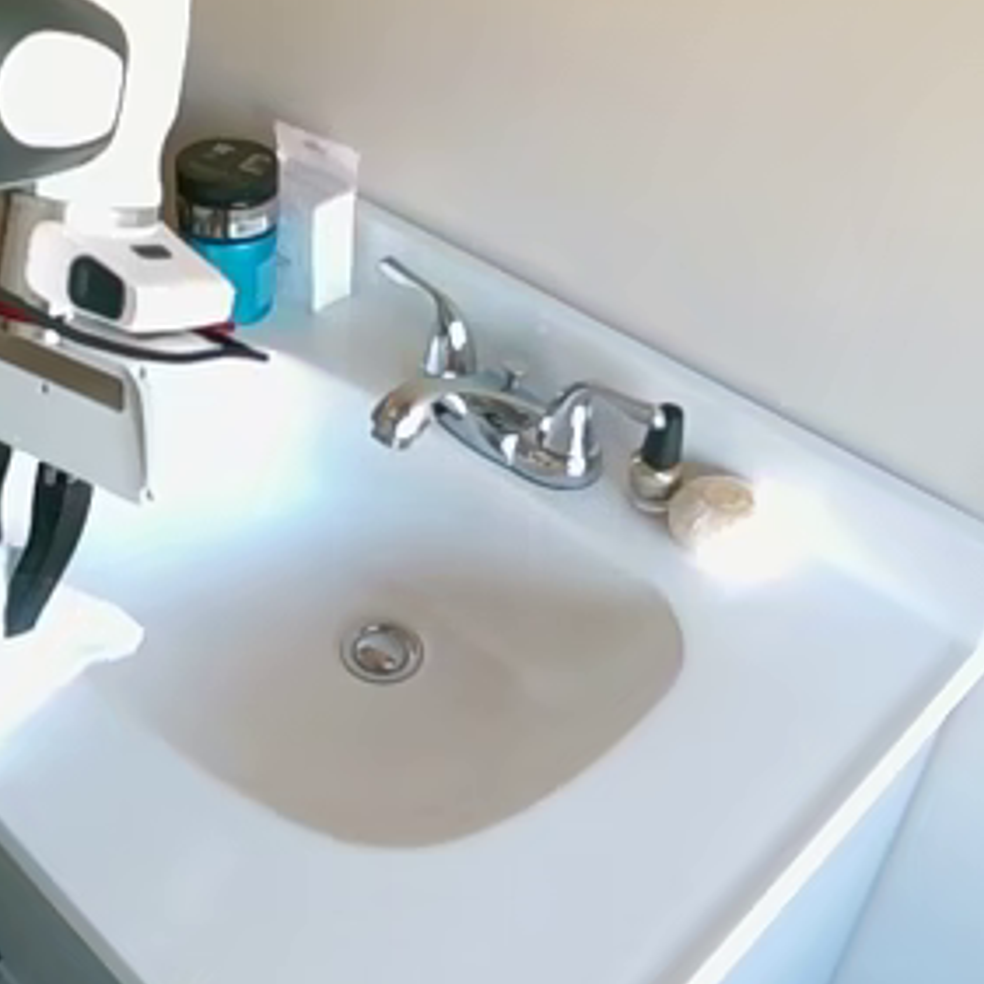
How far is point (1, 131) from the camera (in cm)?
52.3
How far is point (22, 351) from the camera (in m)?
0.651
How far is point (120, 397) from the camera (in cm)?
61.5
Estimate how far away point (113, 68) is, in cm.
56.6
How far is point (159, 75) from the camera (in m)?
0.610
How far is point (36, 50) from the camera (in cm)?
52.7
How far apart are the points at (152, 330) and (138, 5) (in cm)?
13.9
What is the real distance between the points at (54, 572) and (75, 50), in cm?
26.1
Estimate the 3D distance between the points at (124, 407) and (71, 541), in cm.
9.5
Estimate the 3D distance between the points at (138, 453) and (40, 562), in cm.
9.5
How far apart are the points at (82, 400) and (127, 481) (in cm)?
4.4
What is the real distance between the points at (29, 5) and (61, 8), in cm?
1.5
